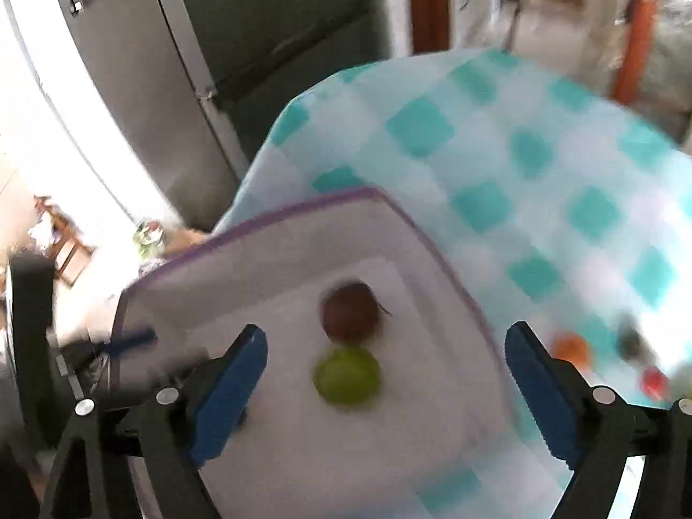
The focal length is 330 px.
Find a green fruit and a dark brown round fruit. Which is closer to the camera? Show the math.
Green fruit: at (348, 378), depth ≈ 25.8 cm
Dark brown round fruit: at (351, 313), depth ≈ 28.9 cm
Compare the depths: 25.8 < 28.9
Closer to the camera: green fruit
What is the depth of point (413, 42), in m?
1.00
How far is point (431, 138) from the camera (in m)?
0.32
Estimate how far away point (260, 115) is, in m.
0.60
